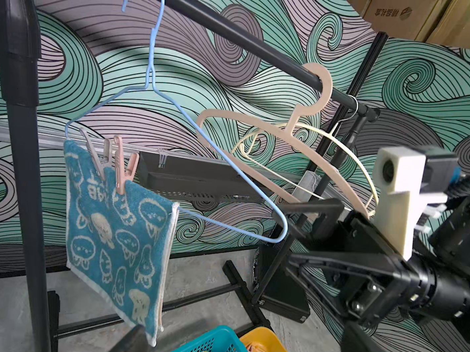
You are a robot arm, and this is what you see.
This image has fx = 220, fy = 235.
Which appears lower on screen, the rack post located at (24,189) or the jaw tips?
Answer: The jaw tips.
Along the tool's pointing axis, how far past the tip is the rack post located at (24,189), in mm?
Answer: 175 mm.
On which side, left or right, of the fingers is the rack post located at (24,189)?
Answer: Left.
